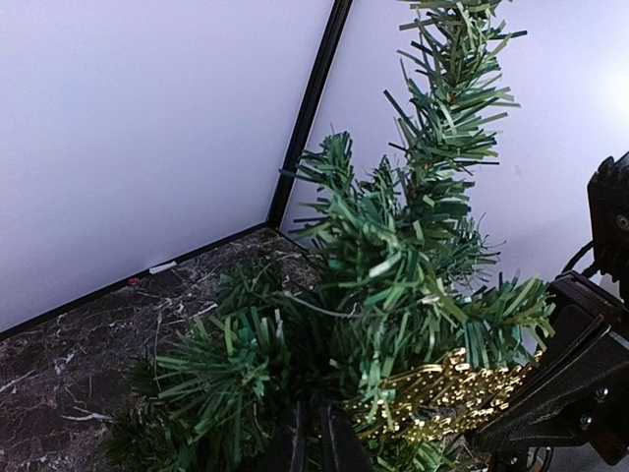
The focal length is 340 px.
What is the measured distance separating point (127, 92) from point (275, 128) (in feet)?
1.300

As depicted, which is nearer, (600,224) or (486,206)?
(600,224)

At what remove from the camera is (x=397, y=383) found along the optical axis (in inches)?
3.68

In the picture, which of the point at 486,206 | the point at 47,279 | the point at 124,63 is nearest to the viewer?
the point at 124,63

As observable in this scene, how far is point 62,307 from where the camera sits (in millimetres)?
465

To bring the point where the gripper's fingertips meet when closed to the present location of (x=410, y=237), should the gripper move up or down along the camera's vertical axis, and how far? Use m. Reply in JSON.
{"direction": "up", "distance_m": 0.054}

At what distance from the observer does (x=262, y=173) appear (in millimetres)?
816

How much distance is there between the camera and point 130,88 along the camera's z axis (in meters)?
0.417

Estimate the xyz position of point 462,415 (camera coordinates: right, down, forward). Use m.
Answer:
(0.057, 0.065, 0.103)

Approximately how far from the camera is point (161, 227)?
2.026 feet

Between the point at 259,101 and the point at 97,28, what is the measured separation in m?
0.387

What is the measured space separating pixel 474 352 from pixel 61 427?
0.470m

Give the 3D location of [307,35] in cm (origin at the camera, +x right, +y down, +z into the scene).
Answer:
(0.2, -44.8, 66.1)

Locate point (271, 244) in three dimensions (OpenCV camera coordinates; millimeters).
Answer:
(-84, 17, 824)

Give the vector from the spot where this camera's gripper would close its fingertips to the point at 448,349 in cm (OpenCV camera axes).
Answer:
(4.3, -1.8, 0.5)

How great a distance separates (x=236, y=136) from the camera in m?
0.669

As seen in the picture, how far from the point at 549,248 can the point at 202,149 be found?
0.731 meters

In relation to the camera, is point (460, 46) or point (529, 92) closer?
point (460, 46)

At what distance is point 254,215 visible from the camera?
34.62 inches

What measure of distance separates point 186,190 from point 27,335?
40.0 centimetres

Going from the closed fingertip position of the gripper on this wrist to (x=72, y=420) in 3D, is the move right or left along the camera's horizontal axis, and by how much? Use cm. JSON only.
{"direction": "left", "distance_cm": 30.6}

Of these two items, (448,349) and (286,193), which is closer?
(448,349)

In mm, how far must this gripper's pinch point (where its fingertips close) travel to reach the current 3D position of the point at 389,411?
24

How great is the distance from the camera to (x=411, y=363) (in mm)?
99

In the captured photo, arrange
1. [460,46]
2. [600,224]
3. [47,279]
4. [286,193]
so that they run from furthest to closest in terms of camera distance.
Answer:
[286,193] > [47,279] > [600,224] > [460,46]

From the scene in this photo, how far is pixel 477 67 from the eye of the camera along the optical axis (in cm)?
8.8

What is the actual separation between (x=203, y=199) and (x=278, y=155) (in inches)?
9.54
